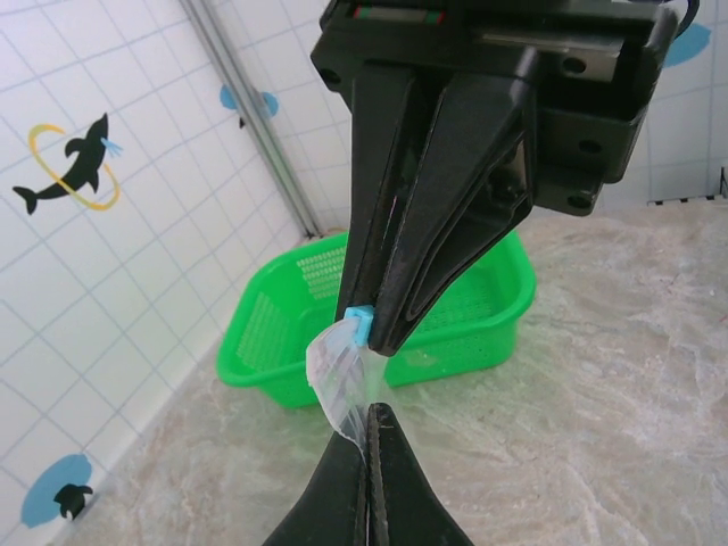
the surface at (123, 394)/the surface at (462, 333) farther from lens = The surface at (123, 394)
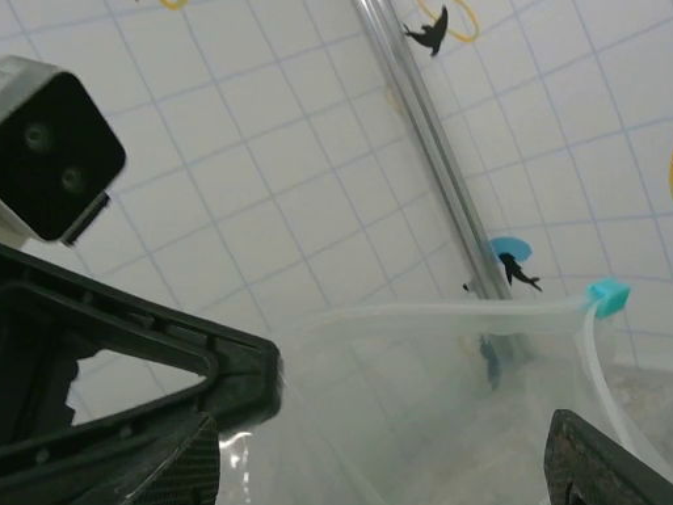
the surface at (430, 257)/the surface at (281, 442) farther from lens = The surface at (430, 257)
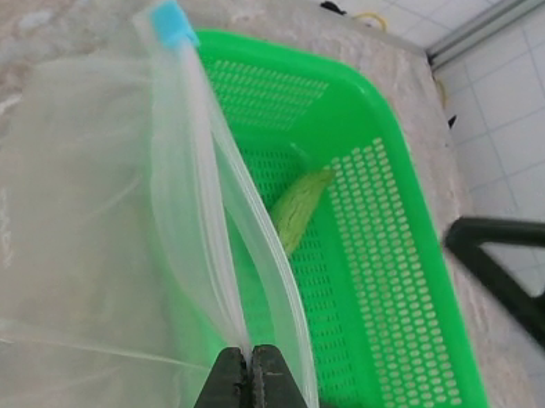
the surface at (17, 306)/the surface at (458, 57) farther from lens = The surface at (458, 57)
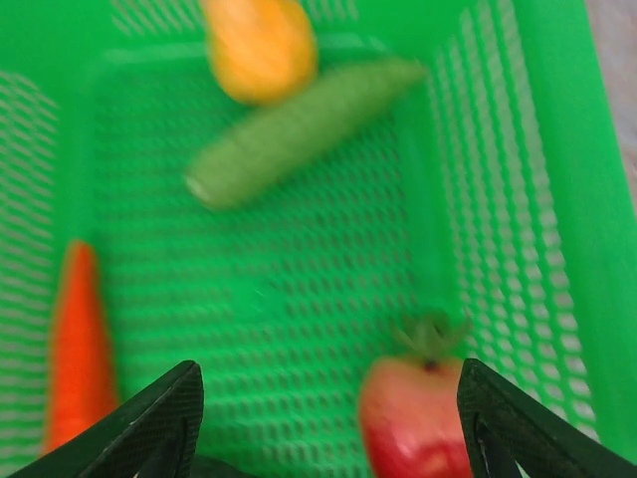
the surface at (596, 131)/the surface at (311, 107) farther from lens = The surface at (311, 107)
